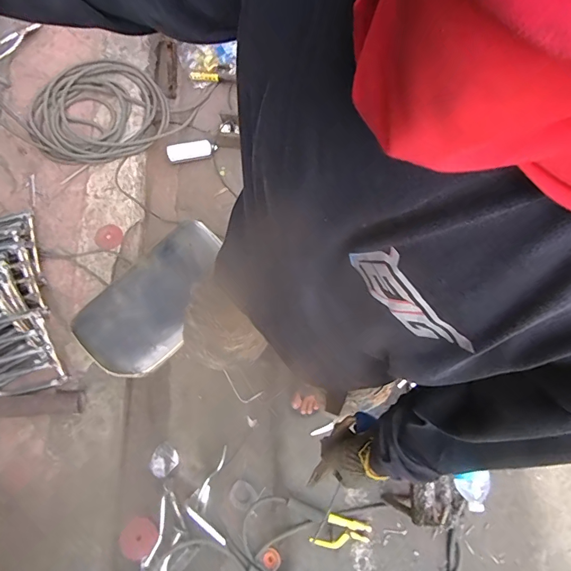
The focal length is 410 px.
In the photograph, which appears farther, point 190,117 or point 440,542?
point 190,117

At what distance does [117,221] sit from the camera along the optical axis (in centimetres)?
133.2

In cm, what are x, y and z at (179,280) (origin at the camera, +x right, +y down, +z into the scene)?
(-28.6, -1.2, 111.1)

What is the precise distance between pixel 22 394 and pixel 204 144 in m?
1.004

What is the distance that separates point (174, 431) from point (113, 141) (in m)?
0.982

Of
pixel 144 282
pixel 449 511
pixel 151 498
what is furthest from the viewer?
pixel 151 498

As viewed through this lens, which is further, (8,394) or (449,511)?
(8,394)

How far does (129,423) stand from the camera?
1220mm

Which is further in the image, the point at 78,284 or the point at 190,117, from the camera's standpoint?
the point at 190,117

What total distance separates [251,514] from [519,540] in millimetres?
732

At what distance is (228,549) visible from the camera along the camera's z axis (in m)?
1.174

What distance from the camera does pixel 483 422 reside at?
29.2 centimetres

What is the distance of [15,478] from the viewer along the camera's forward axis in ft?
3.592

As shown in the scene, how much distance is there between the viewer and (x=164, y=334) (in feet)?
3.519

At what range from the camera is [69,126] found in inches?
55.18

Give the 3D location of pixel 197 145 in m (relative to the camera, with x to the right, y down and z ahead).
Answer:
(-0.326, -0.517, 1.515)

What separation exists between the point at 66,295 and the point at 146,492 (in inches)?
24.91

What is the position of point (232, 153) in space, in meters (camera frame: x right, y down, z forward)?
(-0.199, -0.492, 1.535)

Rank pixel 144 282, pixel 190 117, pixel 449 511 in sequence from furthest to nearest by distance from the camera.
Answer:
pixel 190 117
pixel 144 282
pixel 449 511

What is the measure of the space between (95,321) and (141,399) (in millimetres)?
320

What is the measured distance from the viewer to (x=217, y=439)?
127.8 cm

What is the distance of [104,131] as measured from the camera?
55.57 inches

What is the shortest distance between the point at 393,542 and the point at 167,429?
2.379 feet
